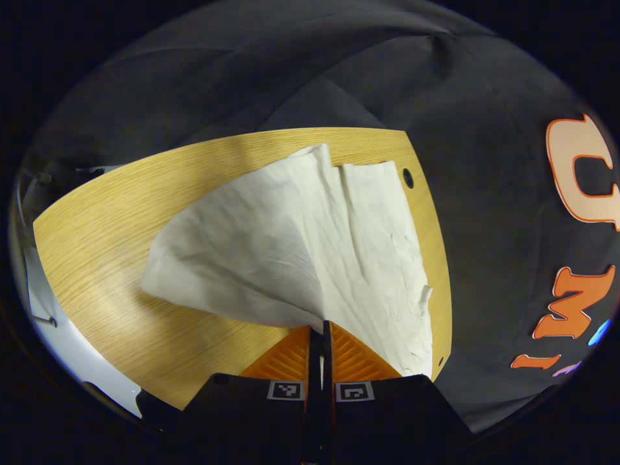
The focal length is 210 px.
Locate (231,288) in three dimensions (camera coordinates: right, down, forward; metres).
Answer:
(-0.070, 0.056, 0.169)

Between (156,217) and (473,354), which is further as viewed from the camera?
(473,354)

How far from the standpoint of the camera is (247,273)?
7.07 inches

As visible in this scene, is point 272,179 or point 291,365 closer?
point 291,365

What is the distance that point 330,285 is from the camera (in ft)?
0.825

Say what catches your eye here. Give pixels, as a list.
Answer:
- wooden table (101, 238)

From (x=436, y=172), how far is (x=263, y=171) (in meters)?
0.524

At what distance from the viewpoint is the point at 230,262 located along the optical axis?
0.174m

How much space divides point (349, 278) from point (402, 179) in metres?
0.310

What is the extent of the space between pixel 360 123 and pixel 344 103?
0.089m

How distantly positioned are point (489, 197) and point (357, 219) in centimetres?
43.6

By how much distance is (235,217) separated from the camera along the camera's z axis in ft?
0.612

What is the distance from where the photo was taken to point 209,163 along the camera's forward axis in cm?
18.0

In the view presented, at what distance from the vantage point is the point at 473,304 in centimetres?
53.6

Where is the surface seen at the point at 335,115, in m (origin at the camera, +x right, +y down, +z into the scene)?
(0.069, -0.393, 0.517)

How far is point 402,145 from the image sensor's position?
1.549 ft

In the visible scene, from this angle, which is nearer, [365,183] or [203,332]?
[203,332]

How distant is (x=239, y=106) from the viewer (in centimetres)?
47.0
